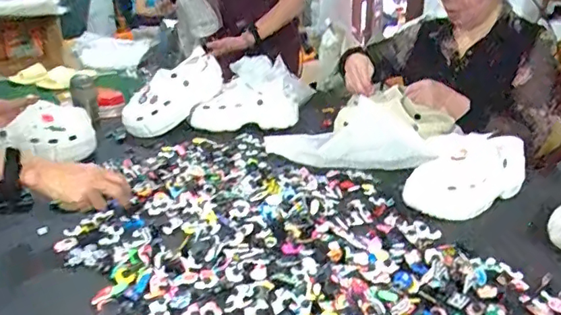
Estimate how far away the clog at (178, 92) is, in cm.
128.8
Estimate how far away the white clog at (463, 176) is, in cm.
90.7
